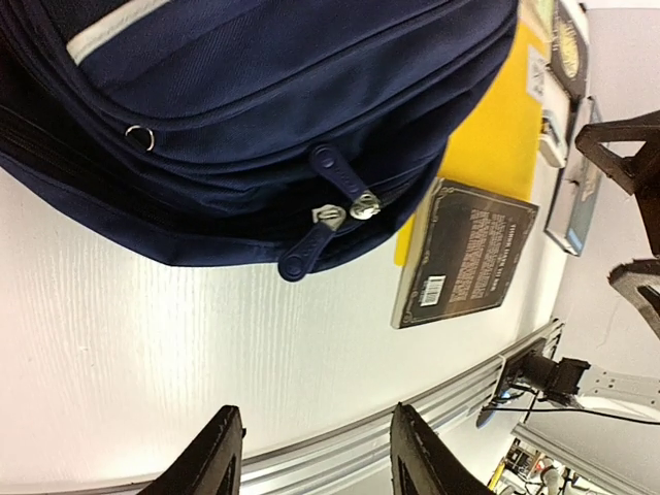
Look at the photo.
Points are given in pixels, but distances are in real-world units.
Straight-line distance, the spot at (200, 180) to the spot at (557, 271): 72.5 centimetres.
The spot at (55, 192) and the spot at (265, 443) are 26.1 centimetres apart.
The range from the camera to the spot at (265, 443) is 27.5 centimetres.
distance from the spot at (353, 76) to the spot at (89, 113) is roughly 11.4 centimetres
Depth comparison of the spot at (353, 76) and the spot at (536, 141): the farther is the spot at (536, 141).
